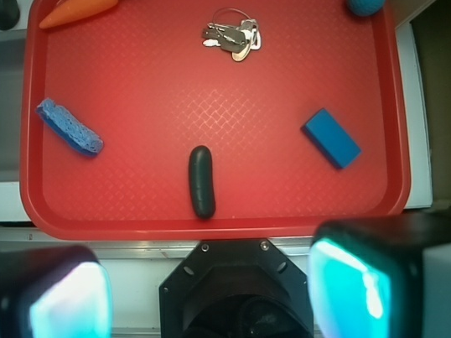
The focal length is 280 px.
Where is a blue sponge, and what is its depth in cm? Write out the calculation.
Position in the image: (69, 127)
Edges: (40, 104), (98, 152)
Span in the image = √((98 − 40)² + (152 − 104)²) = 75 px
Physical span ≈ 7.4 cm
Depth = focal length × physical span ÷ span in the image = 280 × 7.4 ÷ 75 = 27.6 cm
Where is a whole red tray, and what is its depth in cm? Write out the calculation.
Position in the image: (209, 226)
Edges: (23, 104), (401, 96)
Span in the image = √((401 − 23)² + (104 − 96)²) = 378 px
Physical span ≈ 40.5 cm
Depth = focal length × physical span ÷ span in the image = 280 × 40.5 ÷ 378 = 30.0 cm
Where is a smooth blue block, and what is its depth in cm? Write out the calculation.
Position in the image: (332, 137)
Edges: (312, 117), (351, 162)
Span in the image = √((351 − 312)² + (162 − 117)²) = 60 px
Physical span ≈ 6.3 cm
Depth = focal length × physical span ÷ span in the image = 280 × 6.3 ÷ 60 = 29.4 cm
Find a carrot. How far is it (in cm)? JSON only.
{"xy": [83, 2], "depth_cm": 28.6}
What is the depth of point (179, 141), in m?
0.293
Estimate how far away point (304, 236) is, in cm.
28.6
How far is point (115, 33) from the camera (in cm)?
30.2
